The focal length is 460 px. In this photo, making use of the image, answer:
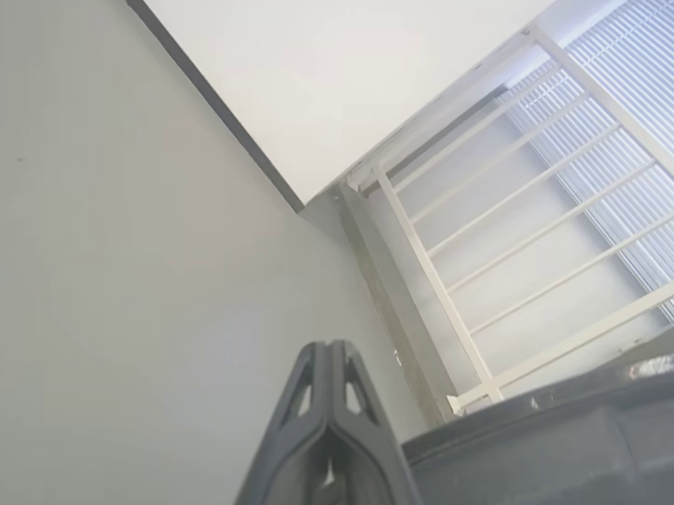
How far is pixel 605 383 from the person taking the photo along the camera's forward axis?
0.555ft

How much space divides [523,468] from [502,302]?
1292 mm

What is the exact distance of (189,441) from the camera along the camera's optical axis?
0.65 metres

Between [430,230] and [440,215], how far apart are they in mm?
64

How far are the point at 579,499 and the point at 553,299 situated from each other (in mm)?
1238

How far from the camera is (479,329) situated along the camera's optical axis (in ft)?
4.53

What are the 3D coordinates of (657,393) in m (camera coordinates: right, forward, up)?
(0.121, 0.167, -0.053)

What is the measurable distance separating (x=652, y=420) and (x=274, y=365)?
2.611 feet

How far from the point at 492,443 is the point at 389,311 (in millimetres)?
1325

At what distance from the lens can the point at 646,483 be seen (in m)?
0.17

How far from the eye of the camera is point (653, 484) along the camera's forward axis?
178 millimetres

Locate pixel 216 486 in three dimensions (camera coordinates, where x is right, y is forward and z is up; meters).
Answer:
(-0.170, 0.632, -0.333)

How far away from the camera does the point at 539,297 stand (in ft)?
4.33

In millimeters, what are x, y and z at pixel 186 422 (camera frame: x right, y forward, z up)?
(-220, 660, -251)

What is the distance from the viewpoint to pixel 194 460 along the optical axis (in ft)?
2.10

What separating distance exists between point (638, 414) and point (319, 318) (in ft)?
3.43

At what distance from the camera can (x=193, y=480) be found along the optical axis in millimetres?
616

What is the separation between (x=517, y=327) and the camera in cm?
133.0
